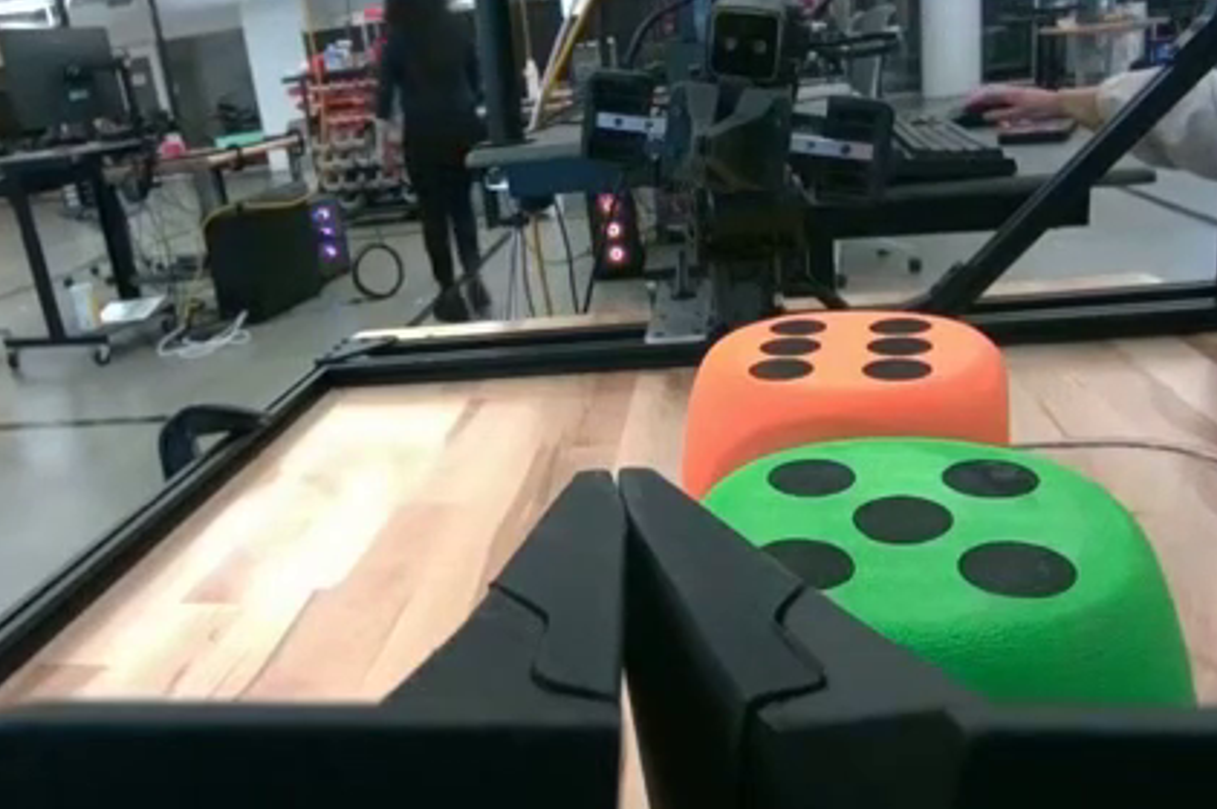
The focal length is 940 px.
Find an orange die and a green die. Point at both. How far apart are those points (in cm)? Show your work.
Orange die: at (845, 374), depth ≈ 23.7 cm
Green die: at (952, 535), depth ≈ 15.4 cm
Gap across the image ≈ 2.6 cm
Depth gap = 23.7 − 15.4 = 8.3 cm
Distance = √(gap across the image² + depth gap²) = √(2.6² + 8.3²) = 8.7 cm
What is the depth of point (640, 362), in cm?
77.1
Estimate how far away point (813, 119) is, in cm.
56.8
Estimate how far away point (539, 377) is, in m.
0.787
